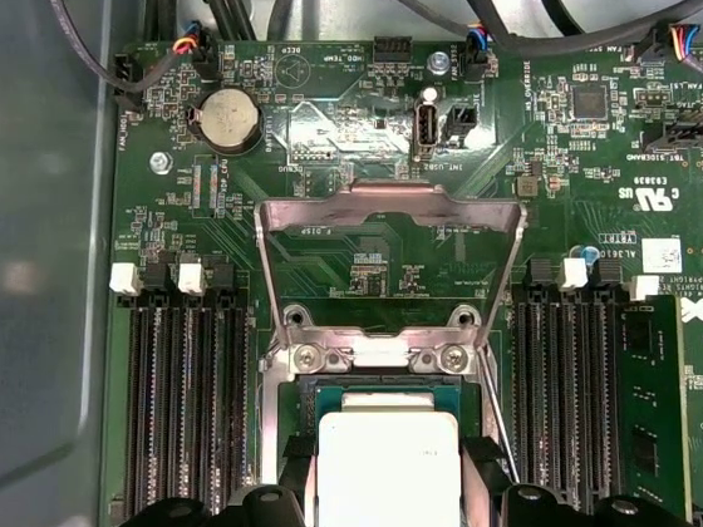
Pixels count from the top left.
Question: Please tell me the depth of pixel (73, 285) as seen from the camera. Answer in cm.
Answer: About 15.1 cm

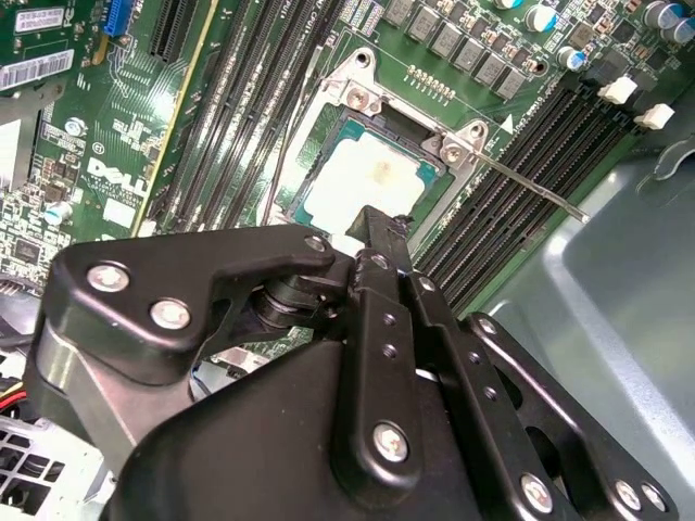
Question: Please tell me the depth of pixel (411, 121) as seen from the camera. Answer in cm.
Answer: About 17.6 cm

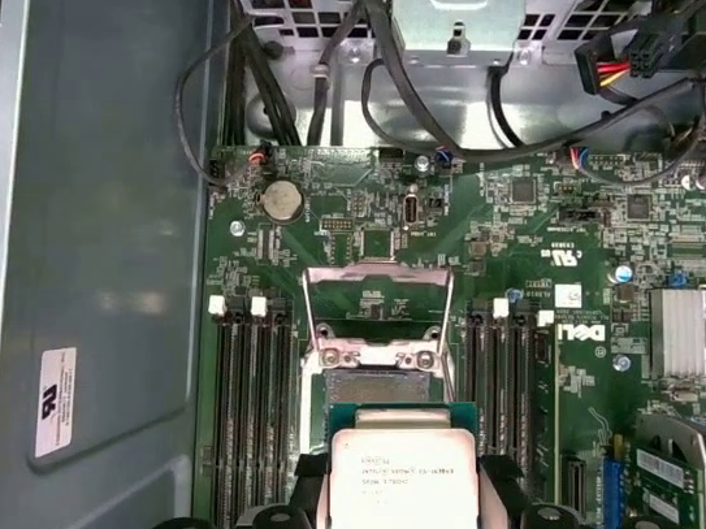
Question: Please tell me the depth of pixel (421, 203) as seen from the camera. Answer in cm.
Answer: About 26.3 cm

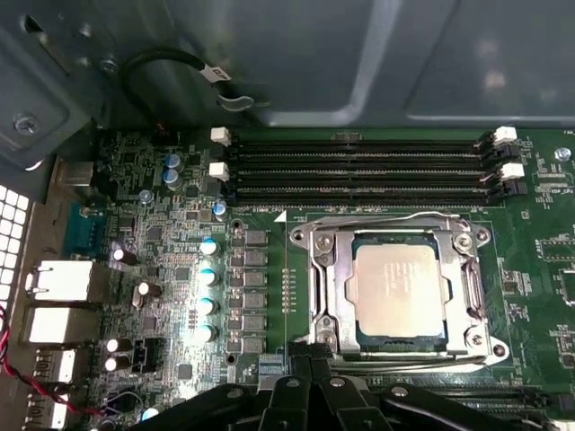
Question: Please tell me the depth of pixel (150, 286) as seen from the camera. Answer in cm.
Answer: About 16.8 cm

